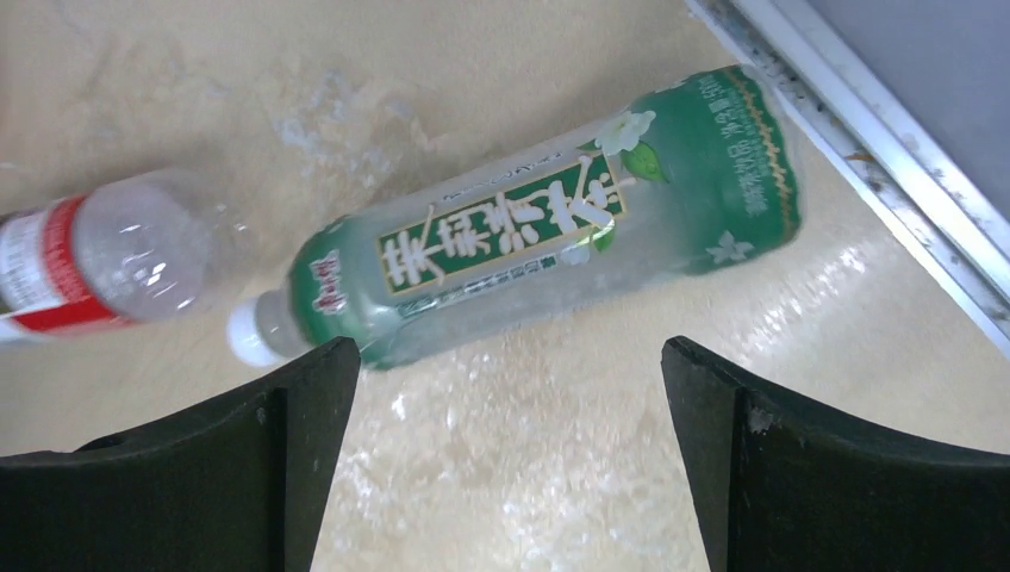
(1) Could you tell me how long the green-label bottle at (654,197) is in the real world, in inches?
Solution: 8.5
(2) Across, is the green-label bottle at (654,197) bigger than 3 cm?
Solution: yes
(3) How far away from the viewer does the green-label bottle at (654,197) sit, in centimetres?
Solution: 15.7
